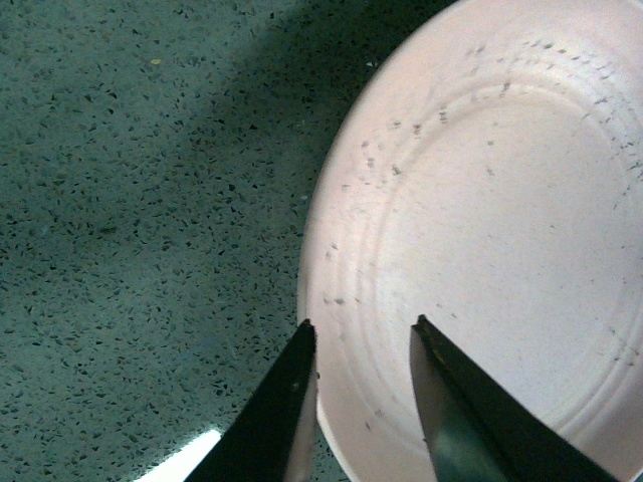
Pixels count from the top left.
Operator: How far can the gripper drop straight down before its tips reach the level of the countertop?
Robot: The tips are 73 mm up.
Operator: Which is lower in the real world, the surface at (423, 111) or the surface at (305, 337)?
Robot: The surface at (423, 111) is lower.
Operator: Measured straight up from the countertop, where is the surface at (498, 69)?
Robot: It's 19 mm up.
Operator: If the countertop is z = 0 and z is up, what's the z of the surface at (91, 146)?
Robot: It's 0 mm up.
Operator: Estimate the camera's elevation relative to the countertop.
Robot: It's 167 mm up.
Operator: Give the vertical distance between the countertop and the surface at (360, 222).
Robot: Its height is 18 mm.
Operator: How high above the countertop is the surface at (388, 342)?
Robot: It's 18 mm up.
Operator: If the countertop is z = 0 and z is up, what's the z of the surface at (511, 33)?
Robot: Its height is 25 mm.
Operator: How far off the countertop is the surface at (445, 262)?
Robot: It's 15 mm up.
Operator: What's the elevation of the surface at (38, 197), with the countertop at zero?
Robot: Its height is 0 mm.
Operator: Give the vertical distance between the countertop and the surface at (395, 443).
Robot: Its height is 25 mm.
